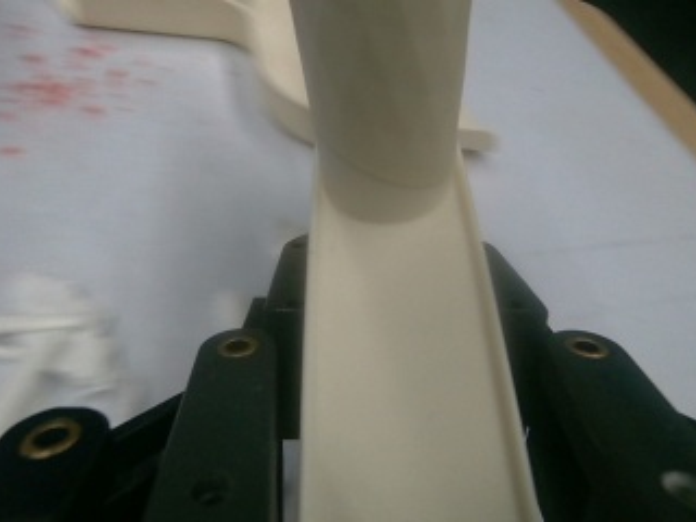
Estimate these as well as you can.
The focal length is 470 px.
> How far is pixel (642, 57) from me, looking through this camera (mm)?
Approximately 384mm.
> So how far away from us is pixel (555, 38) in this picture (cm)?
Approximately 31.7cm.
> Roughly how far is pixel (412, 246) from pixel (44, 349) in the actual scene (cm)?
Approximately 9.9cm.
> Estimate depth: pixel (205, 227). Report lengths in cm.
Approximately 15.8cm.
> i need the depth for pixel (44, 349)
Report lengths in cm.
Approximately 12.1cm.
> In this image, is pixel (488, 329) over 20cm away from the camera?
No.
